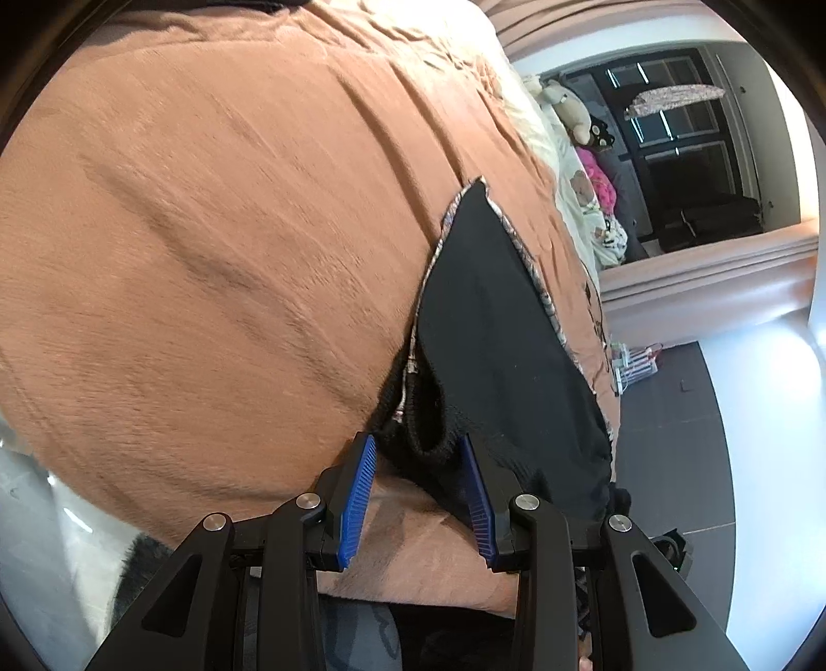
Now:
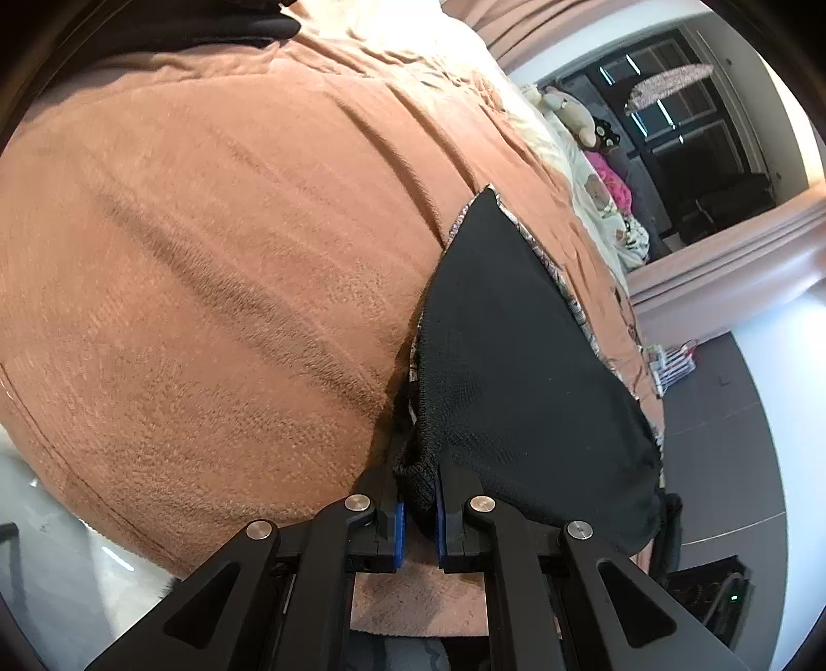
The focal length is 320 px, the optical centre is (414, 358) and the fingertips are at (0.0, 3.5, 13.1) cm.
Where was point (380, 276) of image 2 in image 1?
[360, 259]
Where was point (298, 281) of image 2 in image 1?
[284, 260]
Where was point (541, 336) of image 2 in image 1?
[509, 327]
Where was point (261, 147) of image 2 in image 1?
[260, 121]
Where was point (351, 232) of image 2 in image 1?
[337, 213]
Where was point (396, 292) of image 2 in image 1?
[374, 275]
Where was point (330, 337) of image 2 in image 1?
[309, 316]
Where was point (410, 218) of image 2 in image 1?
[394, 201]
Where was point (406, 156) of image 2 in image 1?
[398, 138]
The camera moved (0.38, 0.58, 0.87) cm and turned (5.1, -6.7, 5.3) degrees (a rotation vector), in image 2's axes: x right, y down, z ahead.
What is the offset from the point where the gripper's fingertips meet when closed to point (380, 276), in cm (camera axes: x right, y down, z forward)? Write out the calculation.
Match in image 1: (360, 259)
Lens distortion: too large to triangulate
Estimated depth ≈ 15.0 cm
Right of the camera ≈ -1.7 cm
Down from the camera ≈ -4.0 cm
From the fingertips = (right, down, depth) - fingertips = (-1.7, -4.0, 15.0) - (0.0, 3.5, 13.1) = (-1.7, -7.5, 1.9) cm
Between the fingers? no
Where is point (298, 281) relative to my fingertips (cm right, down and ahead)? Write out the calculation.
Match in image 1: (284, 260)
Lens distortion: too large to triangulate
Estimated depth ≈ 11.5 cm
Right of the camera ≈ -4.5 cm
Down from the camera ≈ -3.0 cm
From the fingertips = (right, down, depth) - fingertips = (-4.5, -3.0, 11.5) - (0.0, 3.5, 13.1) = (-4.5, -6.5, -1.6) cm
Between the fingers? no
